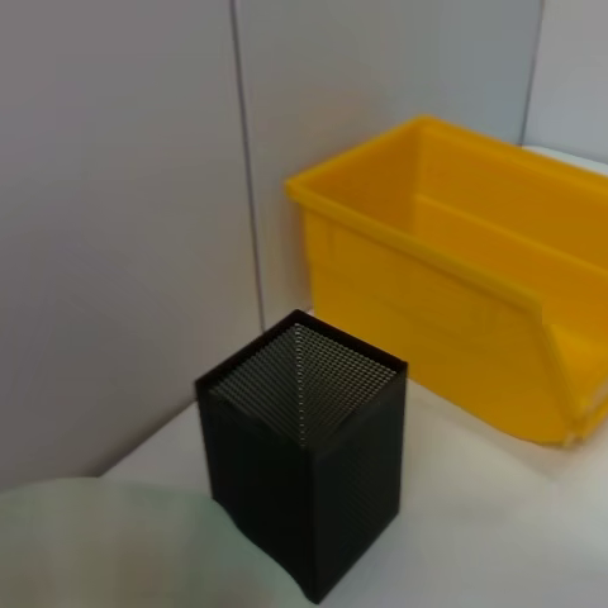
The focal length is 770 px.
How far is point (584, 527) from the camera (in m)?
0.42
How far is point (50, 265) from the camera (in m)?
0.36
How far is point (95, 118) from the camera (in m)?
0.35
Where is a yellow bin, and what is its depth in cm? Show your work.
Pixel: (580, 300)
Edges: (436, 392), (518, 147)
Span in pixels = sqrt((518 - 436)^2 + (392 - 147)^2) = 258 px
Physical span ≈ 17.5 cm
Distance from the camera = focal length * physical span / span in pixels = 770 * 17.5 / 258 = 52.2 cm
